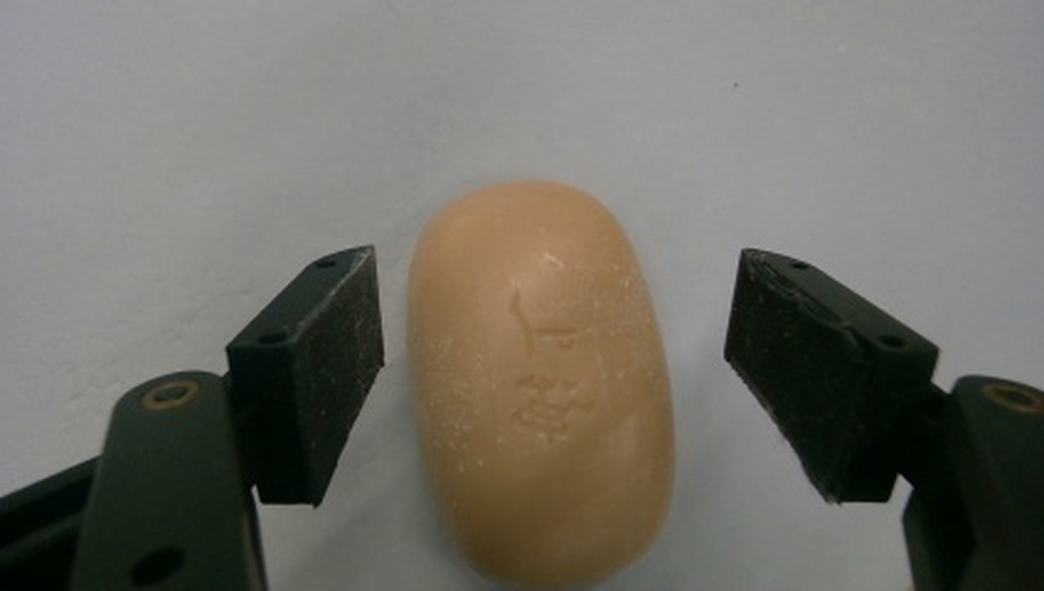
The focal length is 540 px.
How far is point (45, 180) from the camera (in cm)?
13.8
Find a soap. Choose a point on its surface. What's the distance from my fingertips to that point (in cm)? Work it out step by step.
Where the fingertips would meet: at (545, 272), depth ≈ 10.8 cm
Soap: at (538, 363), depth ≈ 9.8 cm
Ahead = object depth - fingertip depth = 9.8 - 10.8 = -1.0 cm
Right of the fingertips ≈ -0.2 cm
Down from the fingertips ≈ 1.7 cm
Straight-line distance = √(ahead² + right² + down²) = √((-1.0)² + (-0.2)² + 1.7²) = 2.0 cm
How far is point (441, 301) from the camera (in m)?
0.105
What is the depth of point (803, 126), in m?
0.161
